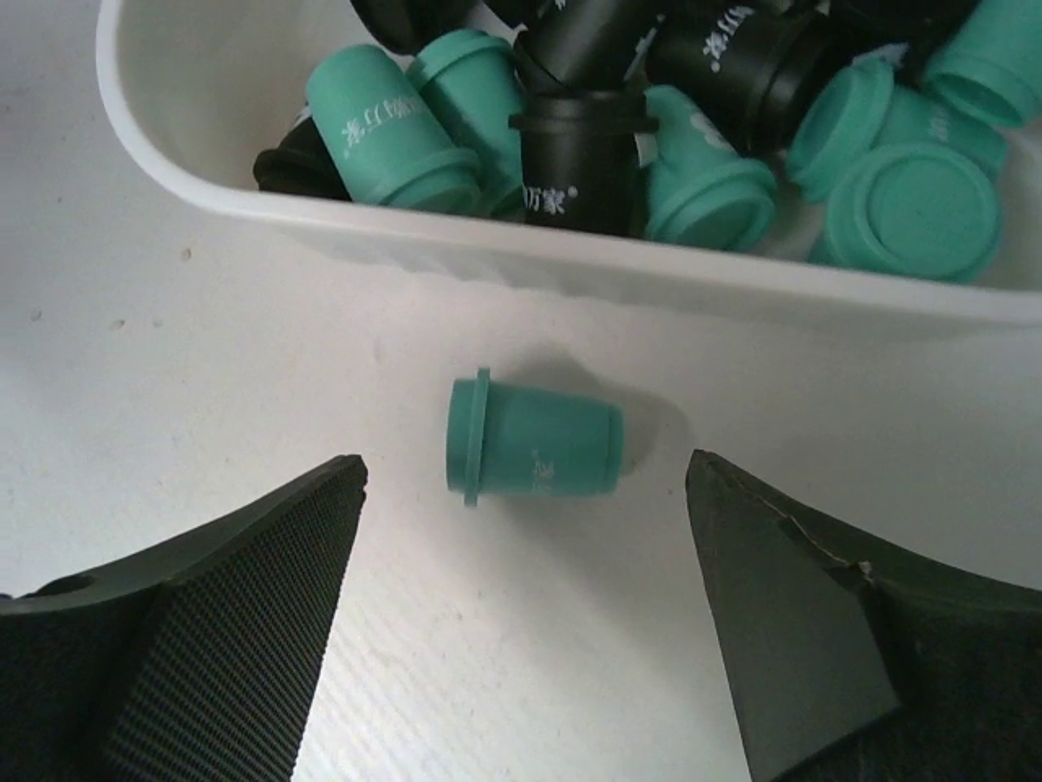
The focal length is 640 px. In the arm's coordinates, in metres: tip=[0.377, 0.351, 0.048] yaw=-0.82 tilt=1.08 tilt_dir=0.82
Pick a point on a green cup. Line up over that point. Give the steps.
Green cup: pixel (396, 158)
Spot straight below the gripper: (506, 474)
Gap right in the picture: about -0.022 m
Gap up in the picture: about 0.072 m
Picture right, in the arm's axes = (cos(yaw), sin(yaw)) = (cos(-0.82), sin(-0.82)) = (0.682, -0.731)
Picture up, in the arm's axes = (-sin(yaw), cos(yaw)) = (0.731, 0.682)
Move = gap right * picture right + gap up * picture up = -0.022 * (0.682, -0.731) + 0.072 * (0.731, 0.682) = (0.038, 0.065) m
New position = tip + move = (0.377, 0.351) + (0.038, 0.065) = (0.415, 0.416) m
Distance to move = sqrt(0.038^2 + 0.065^2) = 0.075 m
Lined up already (within 0.02 m)? 0.075 >= 0.02, so no
